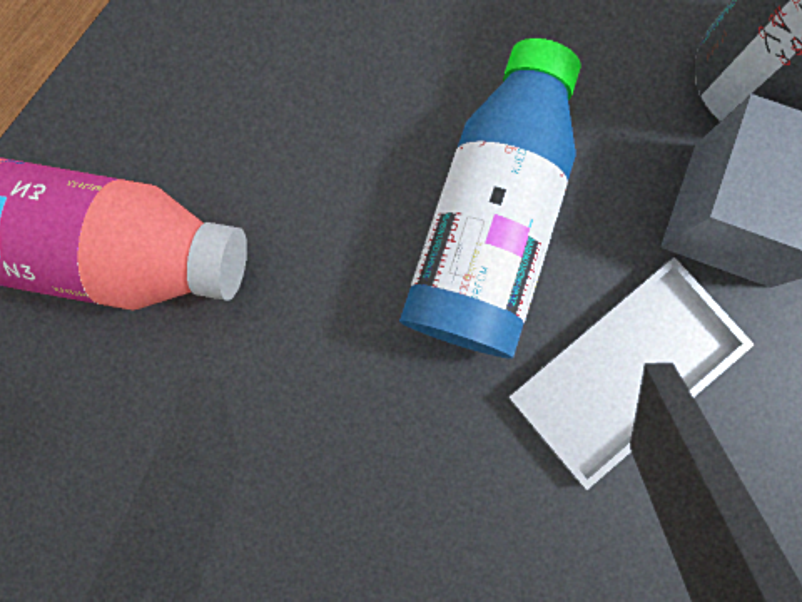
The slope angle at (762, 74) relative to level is 90°.
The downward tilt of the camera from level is 82°.
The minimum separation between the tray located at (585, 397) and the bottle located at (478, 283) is 1.4 cm.
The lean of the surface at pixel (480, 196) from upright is 70°.
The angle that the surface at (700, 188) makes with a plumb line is 0°.
